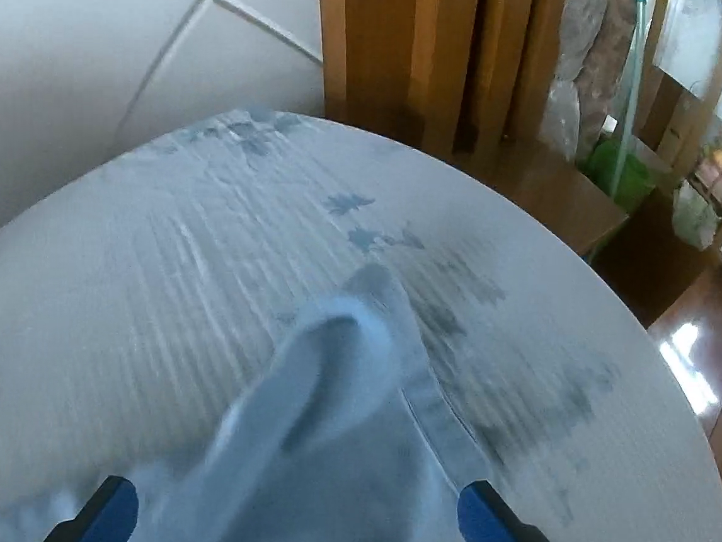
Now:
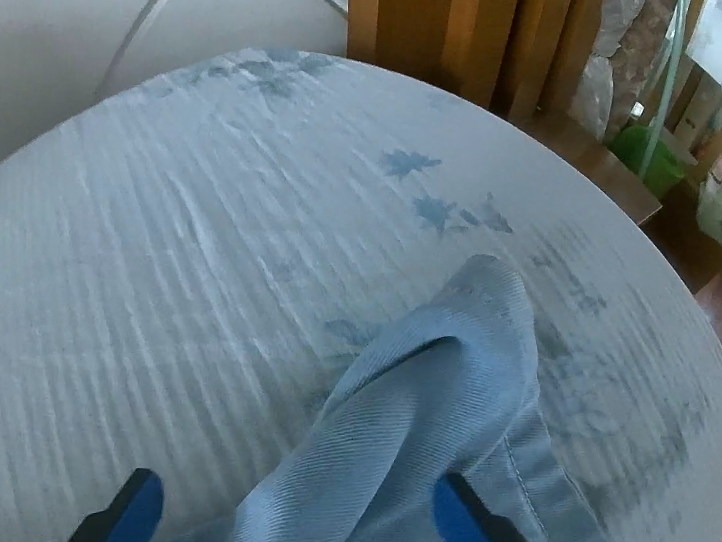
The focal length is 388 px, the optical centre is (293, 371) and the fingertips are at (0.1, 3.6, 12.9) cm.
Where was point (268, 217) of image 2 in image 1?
[244, 249]
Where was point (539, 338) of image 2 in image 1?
[437, 322]
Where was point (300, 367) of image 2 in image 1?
[260, 345]
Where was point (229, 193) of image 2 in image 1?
[217, 231]
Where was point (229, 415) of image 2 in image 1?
[215, 375]
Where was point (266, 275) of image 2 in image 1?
[241, 288]
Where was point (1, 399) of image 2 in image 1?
[49, 376]
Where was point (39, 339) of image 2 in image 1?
[80, 332]
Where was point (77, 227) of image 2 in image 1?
[103, 254]
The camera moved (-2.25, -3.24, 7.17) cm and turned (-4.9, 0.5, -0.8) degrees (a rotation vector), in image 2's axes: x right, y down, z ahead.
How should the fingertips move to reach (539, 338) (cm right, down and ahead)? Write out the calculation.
Match in image 1: (437, 322)
Lens distortion: too large to triangulate
Estimated depth ≈ 14.3 cm
Right of the camera ≈ 10.6 cm
Down from the camera ≈ -1.4 cm
From the fingertips = (right, down, depth) - fingertips = (10.6, -1.4, 14.3) - (0.1, 3.6, 12.9) = (10.5, -5.0, 1.4) cm
Between the fingers? no
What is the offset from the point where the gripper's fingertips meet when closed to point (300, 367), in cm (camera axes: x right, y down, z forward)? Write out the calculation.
Match in image 1: (260, 345)
Lens distortion: small
With the camera's turn undone = (260, 345) rotated by (4.9, -0.5, 0.8) degrees = (257, 311)
Shift in y = 311 - 367 = -56 px
Pixels from centre = 311 - 371 = -60 px
Depth = (focal length × move down - pixels from centre × move ahead) / shift = (388 × (-3.24) - (-60) × 7.17) / (-56) = (-1257.12 - (-430.2)) / (-56) = -826.92 / (-56) = 14.8 cm
Right of the camera = (x - centre x) × depth / focal length = (300 - 293) × 14.8 / 388 = 0.3 cm
Down from the camera = (y - centre y) × depth / focal length = (367 - 371) × 14.8 / 388 = -0.2 cm
From the fingertips = (right, down, depth) - fingertips = (0.3, -0.2, 14.8) - (0.1, 3.6, 12.9) = (0.2, -3.8, 1.9) cm
Between the fingers? no
